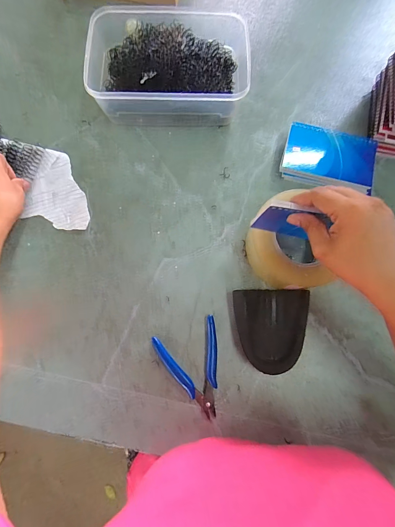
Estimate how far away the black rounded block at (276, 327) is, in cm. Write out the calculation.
Edge pixels: (272, 289), (272, 375)
True span across the view ≈ 11.3 cm
Span in pixels = 375 - 289 = 86 px
Focal length ≈ 270 px
Distance = focal length * true span / span in pixels = 270 * 11.3 / 86 = 35.5 cm
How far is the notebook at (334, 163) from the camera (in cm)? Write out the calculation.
Edge pixels: (284, 148), (374, 168)
True span across the view ≈ 13.9 cm
Span in pixels = sqrt((374 - 284)^2 + (168 - 148)^2) = 92 px
Distance = focal length * true span / span in pixels = 270 * 13.9 / 92 = 40.8 cm
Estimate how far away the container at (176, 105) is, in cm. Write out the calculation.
Edge pixels: (83, 66), (250, 66)
True span across the view ≈ 26.2 cm
Span in pixels = 250 - 83 = 167 px
Distance = focal length * true span / span in pixels = 270 * 26.2 / 167 = 42.4 cm
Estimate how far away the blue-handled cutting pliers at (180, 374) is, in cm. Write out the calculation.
Edge pixels: (209, 315), (210, 420)
True span across the view ≈ 13.8 cm
Span in pixels = sqrt((210 - 209)^2 + (420 - 315)^2) = 105 px
Distance = focal length * true span / span in pixels = 270 * 13.8 / 105 = 35.5 cm
